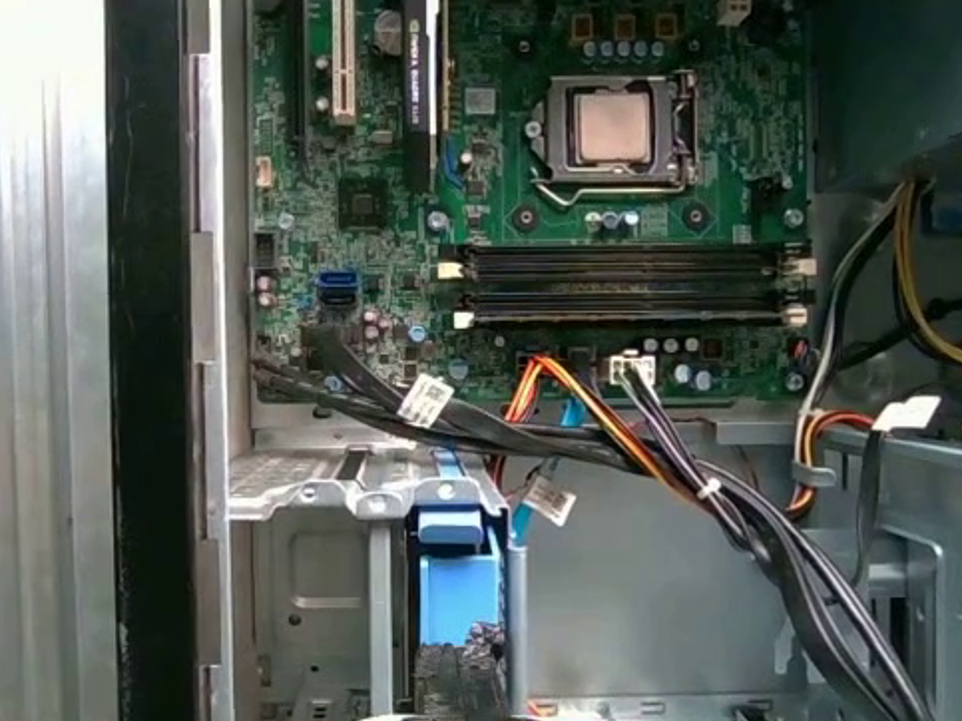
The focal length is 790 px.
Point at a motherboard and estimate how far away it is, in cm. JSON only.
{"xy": [530, 88], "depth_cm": 34.4}
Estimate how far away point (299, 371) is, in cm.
30.8
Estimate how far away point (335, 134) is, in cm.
34.4
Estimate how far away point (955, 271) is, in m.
0.357
